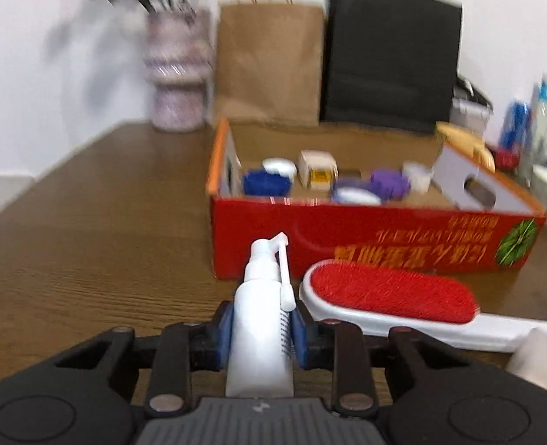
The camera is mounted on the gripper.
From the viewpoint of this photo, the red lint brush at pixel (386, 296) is 20 cm away.
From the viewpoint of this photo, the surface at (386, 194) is 39 cm away.
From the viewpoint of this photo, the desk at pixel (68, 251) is 25 cm away.
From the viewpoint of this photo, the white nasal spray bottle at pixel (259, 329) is 12 cm away.
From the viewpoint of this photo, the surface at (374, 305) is 19 cm away.
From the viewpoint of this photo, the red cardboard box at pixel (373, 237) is 23 cm away.
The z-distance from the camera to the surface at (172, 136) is 55 cm.
